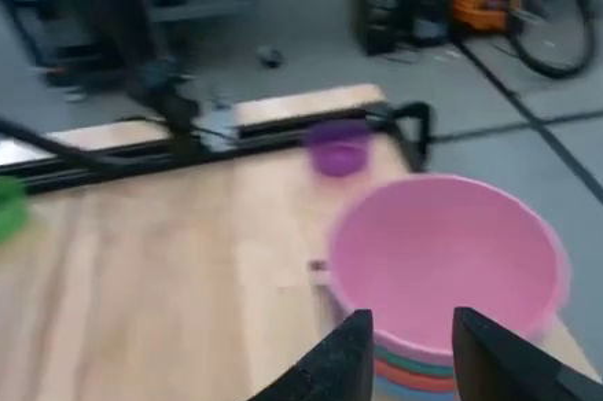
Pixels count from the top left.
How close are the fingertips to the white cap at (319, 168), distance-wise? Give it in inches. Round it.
I can't find the white cap in this picture.

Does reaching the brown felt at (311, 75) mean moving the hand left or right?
I don't see any brown felt in this image.

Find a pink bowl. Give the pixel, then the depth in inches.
(448, 268), 13 inches

